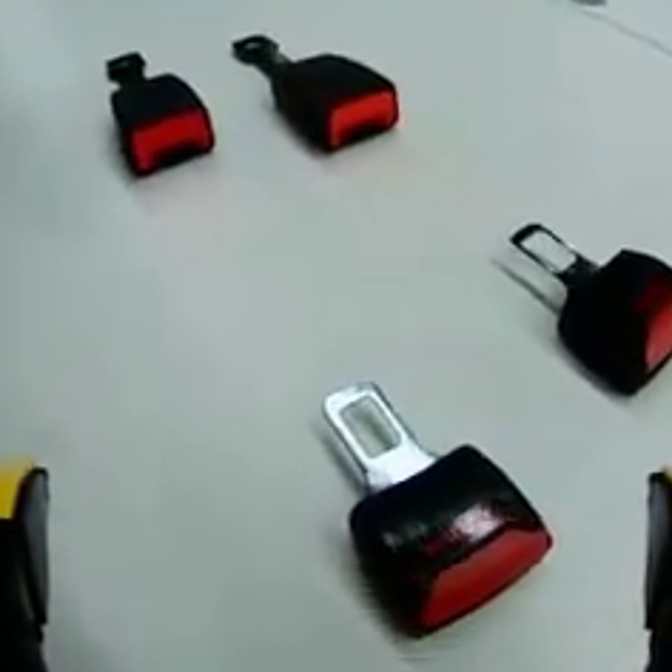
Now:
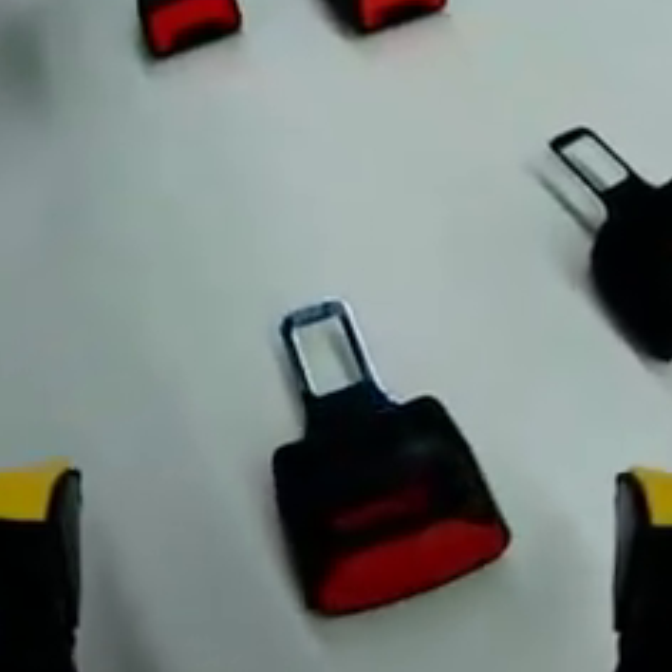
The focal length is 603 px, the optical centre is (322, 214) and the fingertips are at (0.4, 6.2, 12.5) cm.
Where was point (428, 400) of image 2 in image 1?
[466, 447]
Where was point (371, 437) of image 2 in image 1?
[425, 483]
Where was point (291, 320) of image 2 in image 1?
[329, 402]
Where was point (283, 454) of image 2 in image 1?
[357, 510]
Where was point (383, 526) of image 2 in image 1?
[452, 552]
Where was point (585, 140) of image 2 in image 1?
[538, 234]
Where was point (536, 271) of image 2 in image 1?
[510, 339]
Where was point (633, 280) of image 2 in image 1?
[595, 336]
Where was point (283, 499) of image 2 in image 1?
[361, 547]
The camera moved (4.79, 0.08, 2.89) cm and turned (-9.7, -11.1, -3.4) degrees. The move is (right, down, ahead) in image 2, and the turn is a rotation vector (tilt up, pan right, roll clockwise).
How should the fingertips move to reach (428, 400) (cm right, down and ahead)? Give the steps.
Same point in image 1: (466, 447)
Lens distortion: noticeable, but triangulation still works here
Corrected for the turn = (466, 447) rotated by (9.7, 11.1, 3.4) degrees = (574, 358)
Shift in x = 574 - 428 = 146 px
Pixels from centre = 574 - 322 = 252 px
Depth = (focal length * move right - pixels from centre * move ahead) / shift = (603 * 4.79 - 252 * 2.89) / 146 = (2888.37 - 728.28) / 146 = 2160.09 / 146 = 14.8 cm
Right of the camera: about 2.7 cm
Down from the camera: about 4.8 cm
From the fingertips = (right, down, depth) - fingertips = (2.7, 4.8, 14.8) - (0.4, 6.2, 12.5) = (2.3, -1.4, 2.3) cm
Is that point where the fingertips would close? no
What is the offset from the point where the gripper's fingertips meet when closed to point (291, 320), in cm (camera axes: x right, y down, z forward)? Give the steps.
Same point in image 1: (329, 402)
Lens distortion: small
Corrected for the turn = (329, 402) rotated by (9.7, 11.1, 3.4) degrees = (437, 300)
Shift in x = 437 - 291 = 146 px
Pixels from centre = 437 - 322 = 115 px
Depth = (focal length * move right - pixels from centre * move ahead) / shift = (603 * 4.79 - 115 * 2.89) / 146 = (2888.37 - 332.35) / 146 = 2556.02 / 146 = 17.5 cm
Right of the camera = (x - centre x) * depth / focal length = (291 - 322) * 17.5 / 603 = -0.9 cm
Down from the camera = (y - centre y) * depth / focal length = (320 - 214) * 17.5 / 603 = 3.1 cm
From the fingertips = (right, down, depth) - fingertips = (-0.9, 3.1, 17.5) - (0.4, 6.2, 12.5) = (-1.3, -3.1, 5.0) cm
Is that point where the fingertips would close? no
